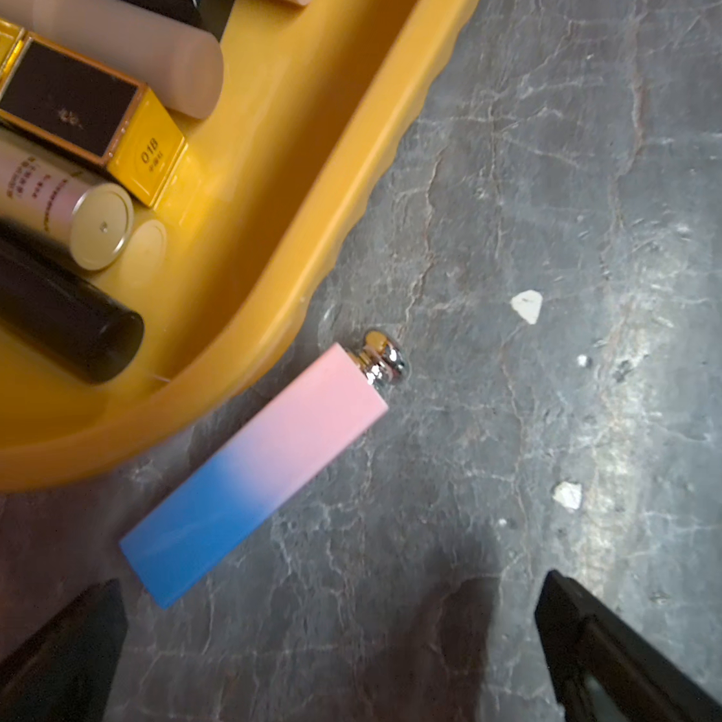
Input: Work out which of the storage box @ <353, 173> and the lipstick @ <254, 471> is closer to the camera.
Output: The storage box
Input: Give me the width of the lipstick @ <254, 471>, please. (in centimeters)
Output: About 1.9 centimeters
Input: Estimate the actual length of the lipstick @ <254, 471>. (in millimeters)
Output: About 80 millimeters
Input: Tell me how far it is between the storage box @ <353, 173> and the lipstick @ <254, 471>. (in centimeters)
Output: About 6.8 centimeters
